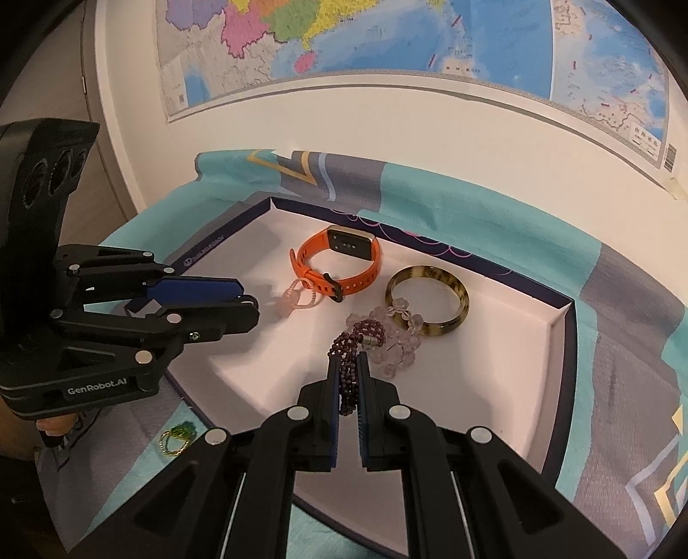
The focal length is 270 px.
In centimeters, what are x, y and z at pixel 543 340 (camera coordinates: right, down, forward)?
(14.7, 3.2, 15.4)

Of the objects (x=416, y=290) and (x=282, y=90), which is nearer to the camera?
(x=416, y=290)

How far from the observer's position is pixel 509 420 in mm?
121

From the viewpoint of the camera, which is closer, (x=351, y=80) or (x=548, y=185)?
(x=548, y=185)

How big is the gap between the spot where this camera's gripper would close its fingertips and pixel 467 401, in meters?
0.07

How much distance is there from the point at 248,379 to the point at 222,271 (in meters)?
0.11

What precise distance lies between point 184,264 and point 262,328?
10.0cm

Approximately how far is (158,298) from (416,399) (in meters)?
0.16

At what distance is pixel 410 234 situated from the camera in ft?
0.65

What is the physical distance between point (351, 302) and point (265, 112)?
33.3 cm

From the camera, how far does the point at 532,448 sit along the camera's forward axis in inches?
4.11

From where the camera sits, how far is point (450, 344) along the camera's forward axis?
16.1cm

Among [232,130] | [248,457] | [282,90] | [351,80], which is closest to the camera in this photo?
[248,457]

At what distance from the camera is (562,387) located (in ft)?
0.36

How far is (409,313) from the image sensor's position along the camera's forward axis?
16.3 centimetres

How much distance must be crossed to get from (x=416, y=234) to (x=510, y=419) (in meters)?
0.15

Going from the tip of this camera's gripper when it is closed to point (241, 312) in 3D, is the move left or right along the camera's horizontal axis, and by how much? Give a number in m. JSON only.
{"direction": "left", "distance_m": 0.057}

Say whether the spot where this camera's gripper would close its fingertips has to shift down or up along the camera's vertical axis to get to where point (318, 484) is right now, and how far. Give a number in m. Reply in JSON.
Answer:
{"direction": "down", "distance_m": 0.058}

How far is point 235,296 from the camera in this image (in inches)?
6.09

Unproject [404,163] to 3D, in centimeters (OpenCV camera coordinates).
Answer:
(6.7, -15.1, 26.4)

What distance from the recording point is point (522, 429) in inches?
4.57

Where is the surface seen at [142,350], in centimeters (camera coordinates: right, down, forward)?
(-7.6, 2.0, 7.6)

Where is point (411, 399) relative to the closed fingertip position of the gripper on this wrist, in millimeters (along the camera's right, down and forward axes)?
(36, 21, 10)

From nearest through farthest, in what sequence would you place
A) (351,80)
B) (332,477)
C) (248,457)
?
(248,457) → (332,477) → (351,80)

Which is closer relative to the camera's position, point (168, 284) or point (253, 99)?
point (168, 284)

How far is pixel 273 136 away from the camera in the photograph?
0.34 meters

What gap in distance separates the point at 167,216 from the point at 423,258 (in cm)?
37.9
